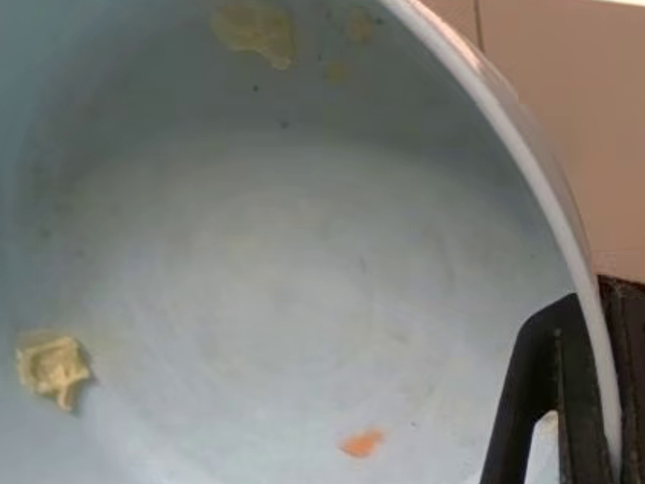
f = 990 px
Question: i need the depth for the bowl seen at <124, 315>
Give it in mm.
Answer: About 196 millimeters

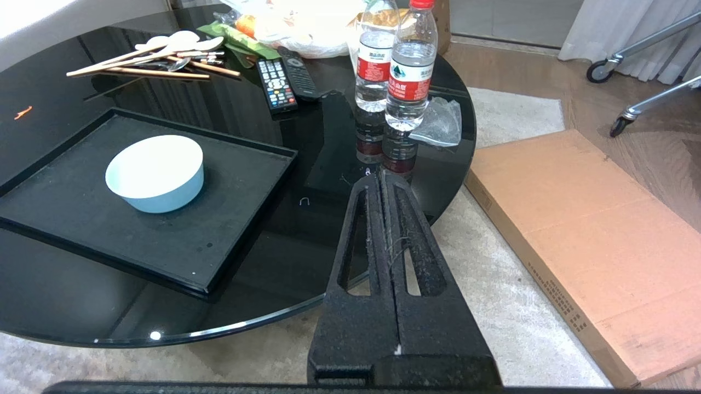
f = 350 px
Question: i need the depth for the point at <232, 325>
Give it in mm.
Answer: About 369 millimeters

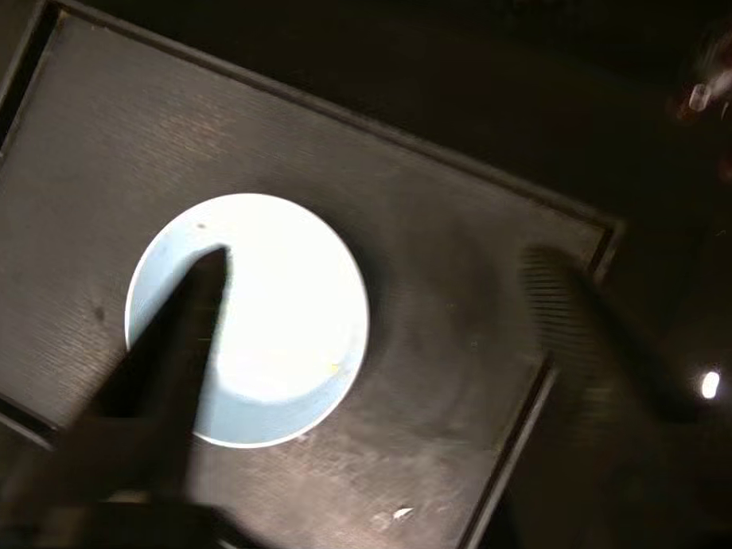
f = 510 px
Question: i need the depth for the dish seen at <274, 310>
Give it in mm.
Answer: About 284 millimeters

